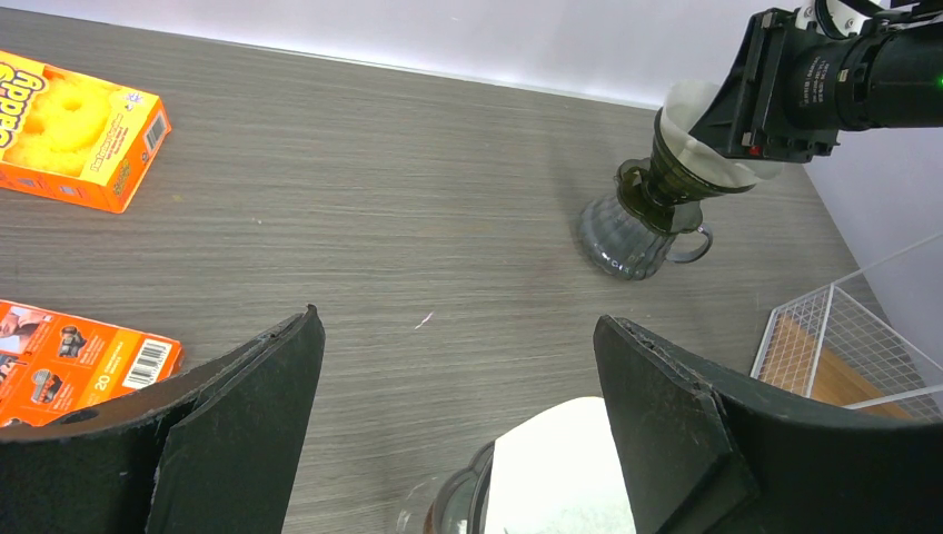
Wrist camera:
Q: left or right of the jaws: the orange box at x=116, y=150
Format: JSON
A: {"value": "left"}
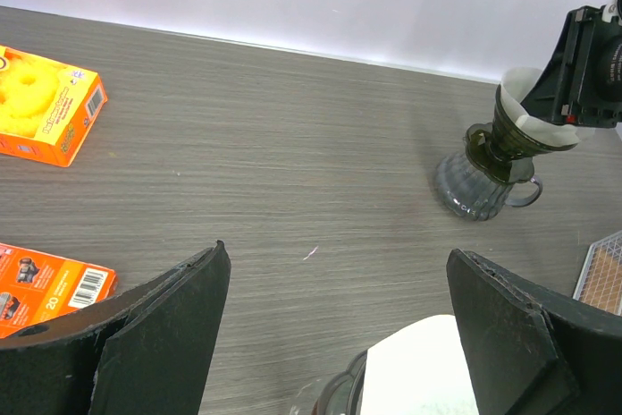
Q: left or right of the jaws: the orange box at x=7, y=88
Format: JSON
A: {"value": "left"}
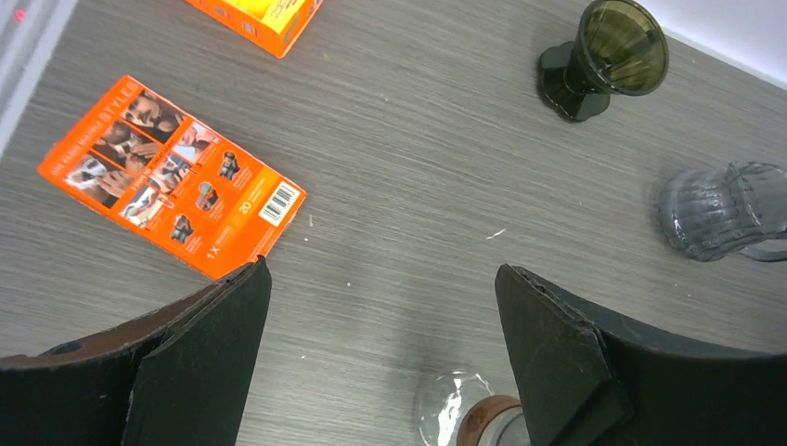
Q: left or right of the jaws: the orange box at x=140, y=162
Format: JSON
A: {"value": "left"}
